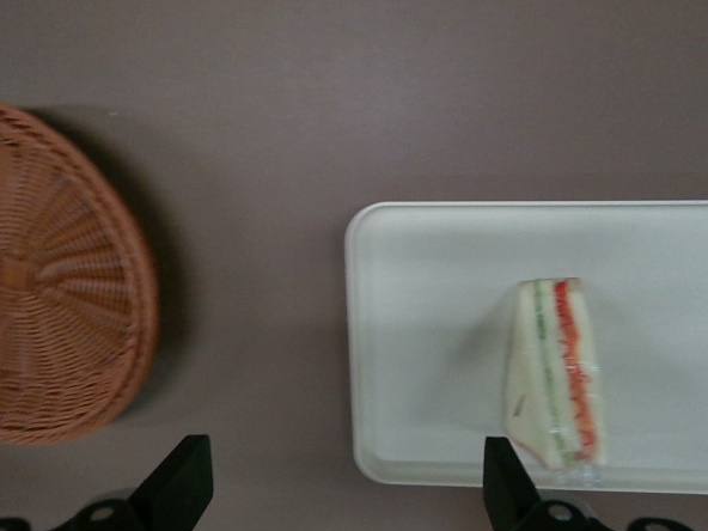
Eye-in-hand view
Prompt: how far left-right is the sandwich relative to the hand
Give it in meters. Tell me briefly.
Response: It's 0.139 m right.

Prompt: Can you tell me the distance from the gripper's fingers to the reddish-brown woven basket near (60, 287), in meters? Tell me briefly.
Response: I'd put it at 0.371 m.

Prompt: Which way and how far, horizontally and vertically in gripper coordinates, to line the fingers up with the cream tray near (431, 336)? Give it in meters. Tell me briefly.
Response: It's 0.053 m right and 0.026 m down.

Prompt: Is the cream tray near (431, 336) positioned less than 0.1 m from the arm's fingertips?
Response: no

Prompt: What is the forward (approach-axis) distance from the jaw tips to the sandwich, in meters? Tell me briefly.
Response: The sandwich: 0.174 m.

